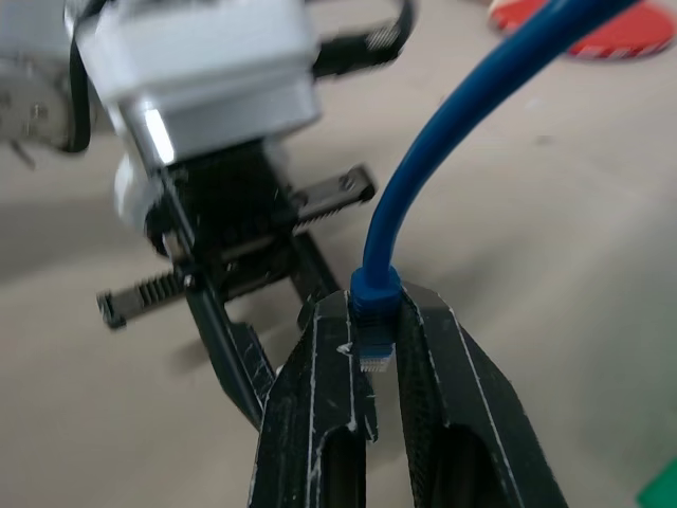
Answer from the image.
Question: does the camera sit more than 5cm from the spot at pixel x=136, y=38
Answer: Yes

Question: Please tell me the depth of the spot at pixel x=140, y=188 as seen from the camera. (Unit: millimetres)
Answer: 123mm

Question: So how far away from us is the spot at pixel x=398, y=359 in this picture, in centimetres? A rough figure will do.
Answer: 8cm

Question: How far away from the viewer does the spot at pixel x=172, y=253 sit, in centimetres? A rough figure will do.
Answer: 13cm

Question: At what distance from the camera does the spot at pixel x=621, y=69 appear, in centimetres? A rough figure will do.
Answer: 33cm

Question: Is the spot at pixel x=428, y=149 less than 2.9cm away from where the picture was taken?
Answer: No

